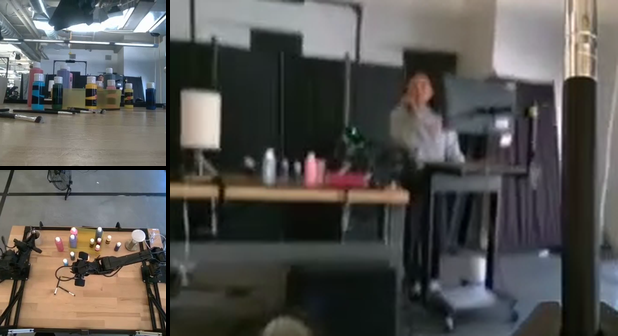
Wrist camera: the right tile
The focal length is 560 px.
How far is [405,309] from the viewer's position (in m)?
3.339

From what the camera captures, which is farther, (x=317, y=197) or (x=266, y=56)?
(x=266, y=56)

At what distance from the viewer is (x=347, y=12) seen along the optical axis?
174.53 inches

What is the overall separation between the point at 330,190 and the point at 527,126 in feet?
4.091

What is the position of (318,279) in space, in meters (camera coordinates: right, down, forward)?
(-0.331, 0.513, 2.627)

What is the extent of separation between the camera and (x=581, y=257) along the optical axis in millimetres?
86

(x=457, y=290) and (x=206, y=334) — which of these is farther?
(x=457, y=290)

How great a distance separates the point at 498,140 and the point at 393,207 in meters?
0.892

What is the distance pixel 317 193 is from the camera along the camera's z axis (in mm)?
2719

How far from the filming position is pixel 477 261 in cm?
369.6

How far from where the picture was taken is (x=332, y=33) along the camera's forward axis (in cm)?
442.3

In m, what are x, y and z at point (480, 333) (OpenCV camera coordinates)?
(0.488, 0.942, 3.090)

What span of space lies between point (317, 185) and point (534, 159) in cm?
126.3

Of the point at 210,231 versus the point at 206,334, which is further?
the point at 206,334

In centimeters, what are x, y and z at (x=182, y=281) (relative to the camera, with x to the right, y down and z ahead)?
(-97.9, 55.0, 286.5)

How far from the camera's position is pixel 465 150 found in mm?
3404

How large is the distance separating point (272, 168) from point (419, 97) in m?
1.190

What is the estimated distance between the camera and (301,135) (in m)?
4.259

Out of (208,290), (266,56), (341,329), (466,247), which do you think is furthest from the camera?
(266,56)

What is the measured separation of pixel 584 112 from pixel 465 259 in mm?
3760

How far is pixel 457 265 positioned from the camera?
378.4cm

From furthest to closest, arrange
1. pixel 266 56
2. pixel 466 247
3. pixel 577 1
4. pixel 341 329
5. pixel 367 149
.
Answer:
pixel 266 56, pixel 466 247, pixel 367 149, pixel 341 329, pixel 577 1

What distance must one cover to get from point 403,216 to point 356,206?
0.799ft
